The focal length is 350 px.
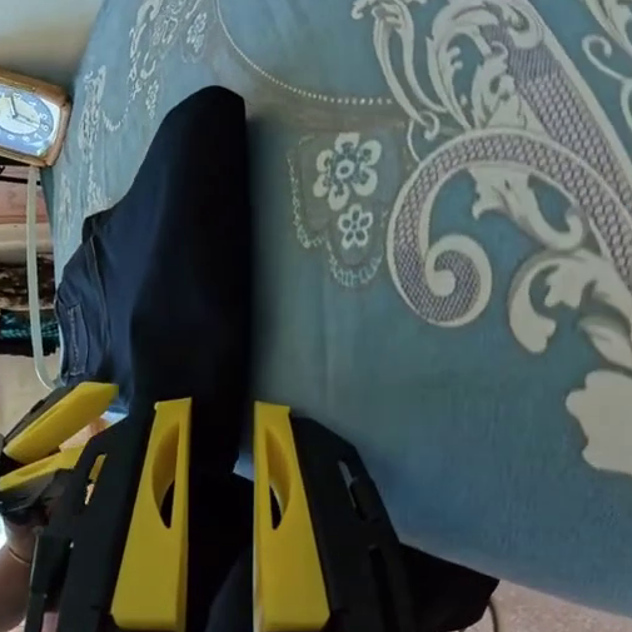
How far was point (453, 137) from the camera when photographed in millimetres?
122

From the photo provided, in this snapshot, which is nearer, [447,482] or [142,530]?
[142,530]

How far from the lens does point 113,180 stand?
43.7cm

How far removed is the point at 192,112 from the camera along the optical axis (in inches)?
7.04

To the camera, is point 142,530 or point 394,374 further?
point 394,374

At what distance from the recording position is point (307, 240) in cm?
17.2

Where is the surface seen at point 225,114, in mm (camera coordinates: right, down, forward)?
(-43, -116, 184)

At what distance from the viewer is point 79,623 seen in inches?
1.37

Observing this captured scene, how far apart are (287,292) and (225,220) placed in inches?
1.93

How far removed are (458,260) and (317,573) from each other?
0.104 m

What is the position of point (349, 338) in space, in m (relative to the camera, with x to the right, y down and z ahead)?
(0.014, 0.009, 0.152)

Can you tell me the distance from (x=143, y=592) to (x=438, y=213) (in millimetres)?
140

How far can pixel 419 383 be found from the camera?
0.128 m

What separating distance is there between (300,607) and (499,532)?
0.280 ft

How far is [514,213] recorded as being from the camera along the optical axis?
109 millimetres

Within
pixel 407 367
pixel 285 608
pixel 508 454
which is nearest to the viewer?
pixel 285 608

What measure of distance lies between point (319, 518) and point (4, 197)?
1977mm

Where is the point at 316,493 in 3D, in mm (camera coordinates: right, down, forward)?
(1, 43, 79)

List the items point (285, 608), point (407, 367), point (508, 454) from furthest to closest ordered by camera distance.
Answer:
1. point (407, 367)
2. point (508, 454)
3. point (285, 608)

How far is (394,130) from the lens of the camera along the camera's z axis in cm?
13.9

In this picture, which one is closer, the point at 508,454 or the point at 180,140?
the point at 508,454

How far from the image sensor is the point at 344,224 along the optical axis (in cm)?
15.6

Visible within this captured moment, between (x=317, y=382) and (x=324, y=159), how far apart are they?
0.341ft
